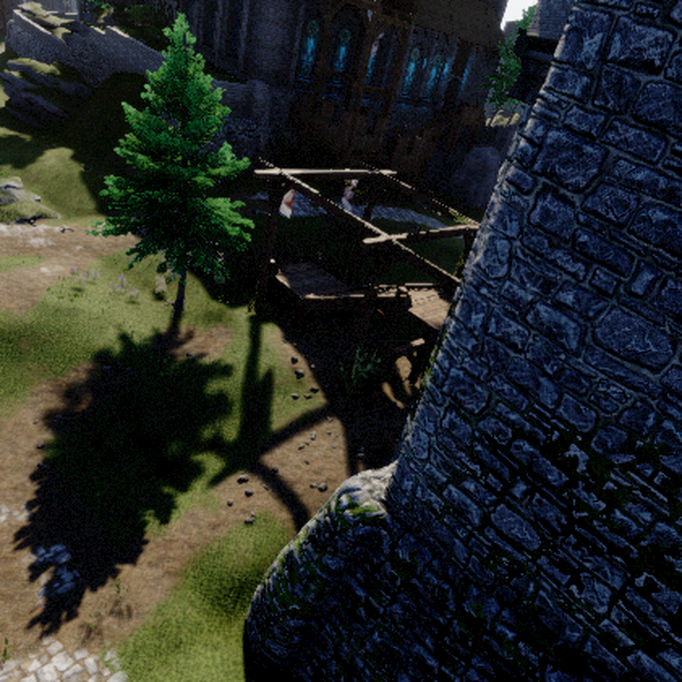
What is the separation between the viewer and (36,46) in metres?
48.9

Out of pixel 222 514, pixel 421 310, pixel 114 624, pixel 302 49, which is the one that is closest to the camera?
pixel 114 624

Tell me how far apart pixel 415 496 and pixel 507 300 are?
4228 mm

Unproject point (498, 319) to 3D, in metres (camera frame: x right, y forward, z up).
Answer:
(2.28, 7.25, 0.30)

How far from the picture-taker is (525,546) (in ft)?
25.5

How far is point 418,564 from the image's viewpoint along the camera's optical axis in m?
9.33

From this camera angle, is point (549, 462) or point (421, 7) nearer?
point (549, 462)

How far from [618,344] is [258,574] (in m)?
11.8

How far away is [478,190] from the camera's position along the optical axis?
51.3 meters

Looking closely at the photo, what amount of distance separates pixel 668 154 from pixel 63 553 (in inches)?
615

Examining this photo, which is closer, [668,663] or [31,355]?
[668,663]

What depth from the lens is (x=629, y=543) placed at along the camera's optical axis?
21.4ft

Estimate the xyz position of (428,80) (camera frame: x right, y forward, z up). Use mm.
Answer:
(7928, 45503, 22849)

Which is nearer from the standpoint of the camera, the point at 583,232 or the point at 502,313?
the point at 583,232

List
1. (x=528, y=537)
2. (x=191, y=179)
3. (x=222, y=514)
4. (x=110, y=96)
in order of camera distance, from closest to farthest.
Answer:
1. (x=528, y=537)
2. (x=222, y=514)
3. (x=191, y=179)
4. (x=110, y=96)

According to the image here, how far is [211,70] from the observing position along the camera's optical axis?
117 ft

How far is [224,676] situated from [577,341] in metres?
11.0

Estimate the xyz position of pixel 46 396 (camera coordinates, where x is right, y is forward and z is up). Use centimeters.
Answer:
(-994, 1880, -192)

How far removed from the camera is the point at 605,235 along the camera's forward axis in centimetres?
591

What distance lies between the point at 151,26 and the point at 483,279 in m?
46.7

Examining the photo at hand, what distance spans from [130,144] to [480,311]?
1746cm

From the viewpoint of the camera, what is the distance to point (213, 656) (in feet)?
40.5

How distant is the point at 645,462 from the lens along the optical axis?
6.12 meters
